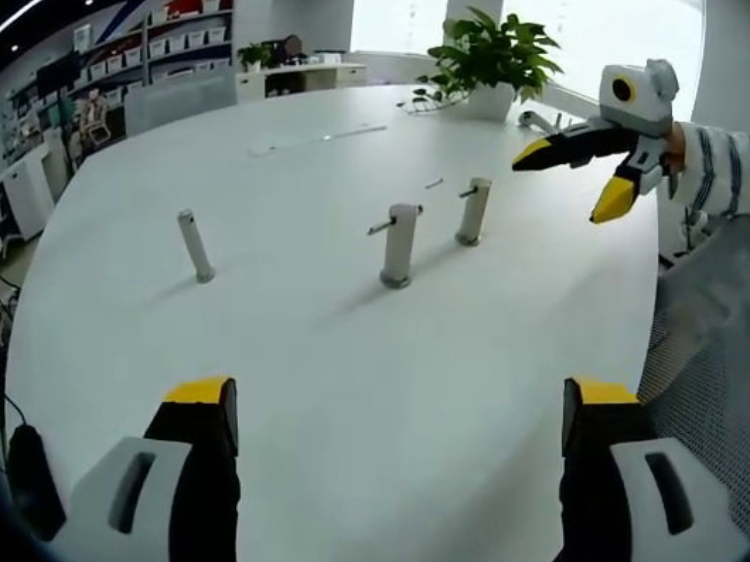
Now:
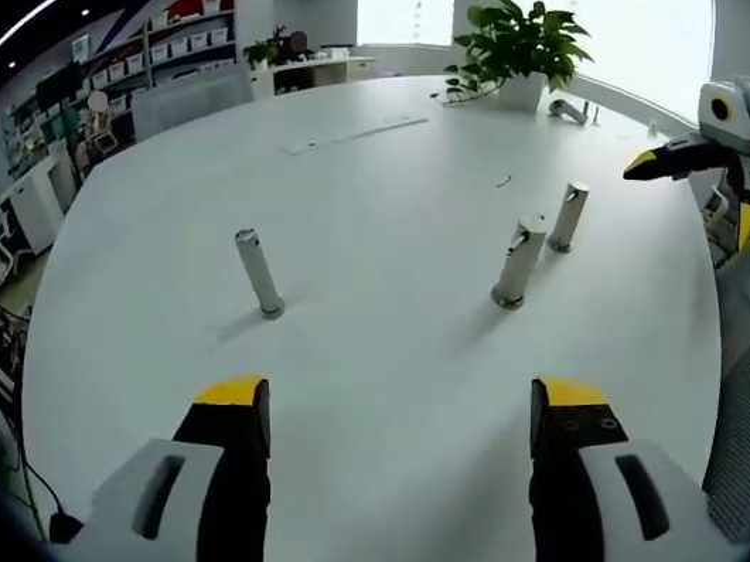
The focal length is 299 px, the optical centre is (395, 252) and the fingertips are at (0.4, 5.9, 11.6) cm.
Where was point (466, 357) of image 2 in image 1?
[340, 323]
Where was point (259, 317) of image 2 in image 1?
[194, 282]
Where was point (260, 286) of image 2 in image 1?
[195, 256]
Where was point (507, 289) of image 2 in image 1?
[391, 270]
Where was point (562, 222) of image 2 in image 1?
[468, 218]
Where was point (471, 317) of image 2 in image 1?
[354, 293]
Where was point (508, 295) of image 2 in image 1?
[393, 275]
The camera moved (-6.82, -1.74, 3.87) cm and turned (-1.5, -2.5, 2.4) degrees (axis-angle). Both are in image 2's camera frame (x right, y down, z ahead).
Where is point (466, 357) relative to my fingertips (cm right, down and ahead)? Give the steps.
In image 1: (340, 323)
Lens distortion: small
With the camera's turn undone = (340, 323) rotated by (1.5, 2.5, -2.4) degrees = (356, 316)
Disparity in x = 356 - 466 = -110 px
Pixels from centre = 356 - 395 = -39 px
Depth = (focal length * move right - pixels from centre * move ahead) / disparity = (299 * (-6.82) - (-39) * 3.87) / (-110) = (-2039.18 - (-150.93)) / (-110) = -1888.25 / (-110) = 17.2 cm
Right of the camera ≈ 4.4 cm
Down from the camera ≈ 6.4 cm
Offset = (right, down, depth) - fingertips = (4.4, 6.4, 17.2) - (0.4, 5.9, 11.6) = (4.0, 0.5, 5.6) cm
Would the fingertips close on that exact spot? no
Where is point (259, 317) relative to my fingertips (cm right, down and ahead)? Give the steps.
In image 1: (194, 282)
Lens distortion: too large to triangulate
Depth ≈ 18.5 cm
Right of the camera ≈ -9.2 cm
Down from the camera ≈ 4.5 cm
Offset = (right, down, depth) - fingertips = (-9.2, 4.5, 18.5) - (0.4, 5.9, 11.6) = (-9.6, -1.4, 6.9) cm
Would the fingertips close on that exact spot? no
